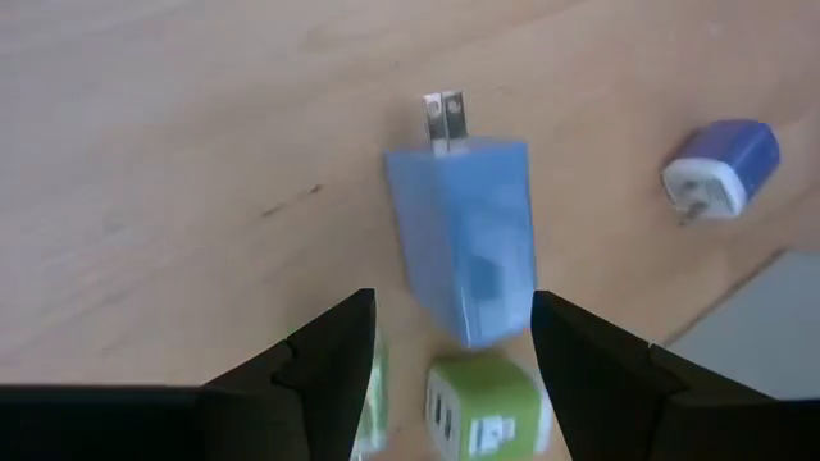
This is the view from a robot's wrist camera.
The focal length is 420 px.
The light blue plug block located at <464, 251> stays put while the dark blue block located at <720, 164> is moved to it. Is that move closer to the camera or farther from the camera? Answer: Closer
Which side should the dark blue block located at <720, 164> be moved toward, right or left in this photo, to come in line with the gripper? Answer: Left
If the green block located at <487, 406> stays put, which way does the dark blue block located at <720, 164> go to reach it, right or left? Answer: Left
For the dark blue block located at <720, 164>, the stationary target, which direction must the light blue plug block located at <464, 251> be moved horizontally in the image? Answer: Right
